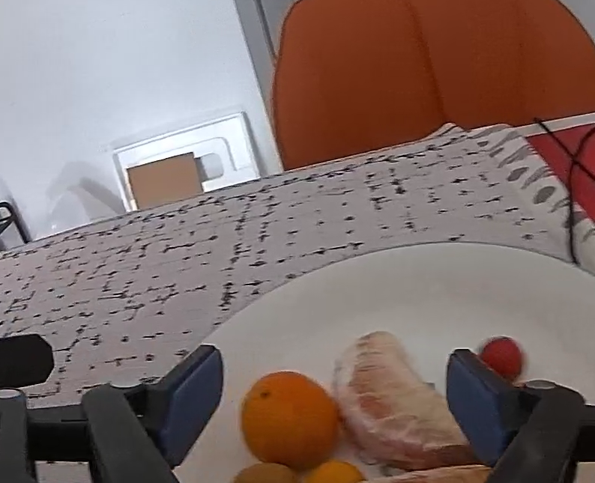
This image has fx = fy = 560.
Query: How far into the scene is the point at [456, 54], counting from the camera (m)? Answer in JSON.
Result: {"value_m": 0.750}
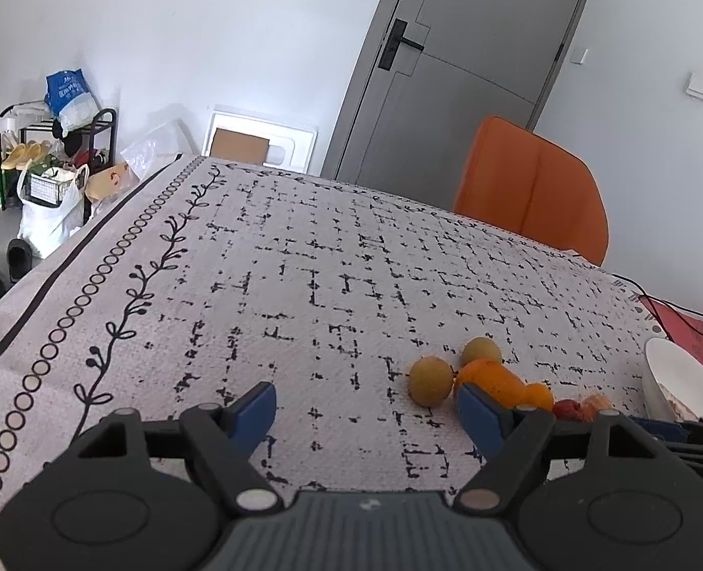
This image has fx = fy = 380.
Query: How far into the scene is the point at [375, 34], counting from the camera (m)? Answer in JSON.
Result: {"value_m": 1.315}
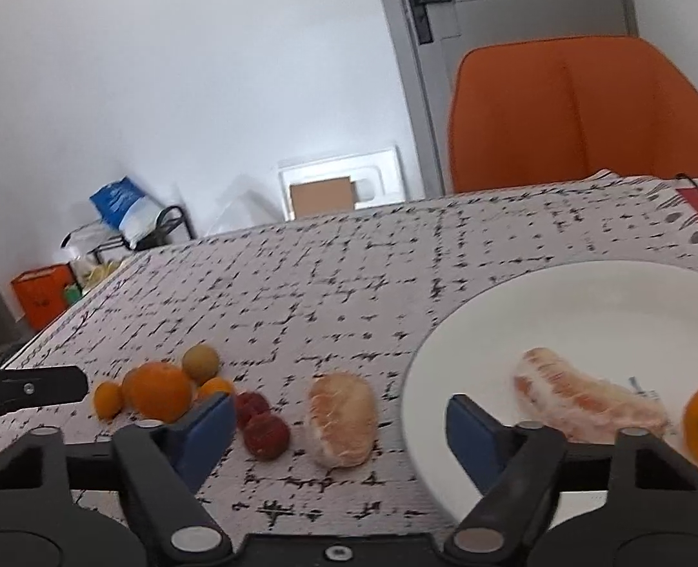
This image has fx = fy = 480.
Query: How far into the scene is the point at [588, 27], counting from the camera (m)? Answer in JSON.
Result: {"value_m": 1.344}
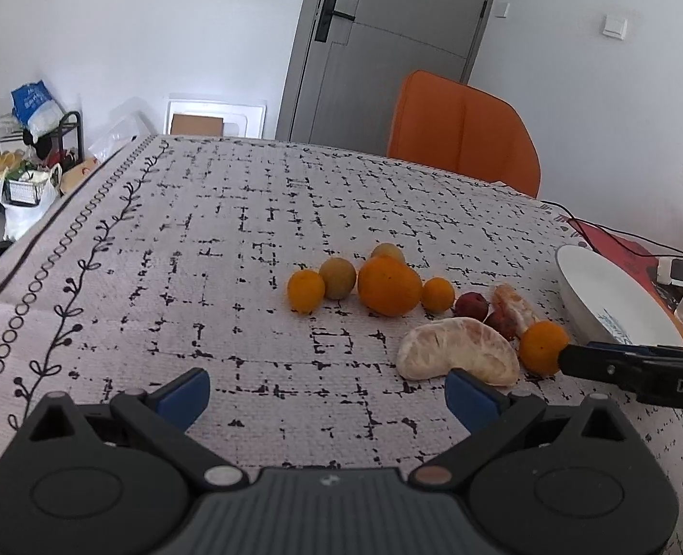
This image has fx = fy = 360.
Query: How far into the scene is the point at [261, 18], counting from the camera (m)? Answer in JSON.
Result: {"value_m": 1.245}
